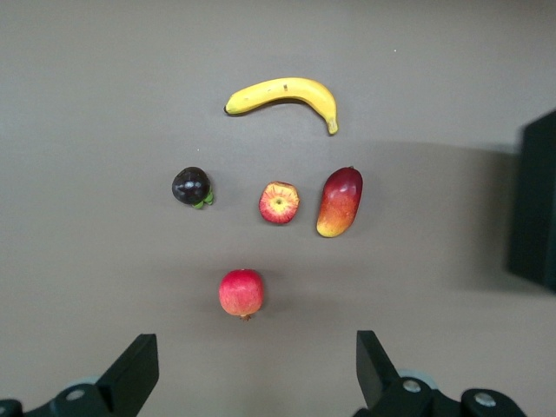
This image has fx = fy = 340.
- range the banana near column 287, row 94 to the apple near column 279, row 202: 17.7 cm
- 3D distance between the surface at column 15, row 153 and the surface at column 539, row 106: 91.2 cm
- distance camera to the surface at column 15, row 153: 57.6 cm
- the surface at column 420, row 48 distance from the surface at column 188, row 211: 48.8 cm
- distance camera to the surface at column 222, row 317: 61.3 cm
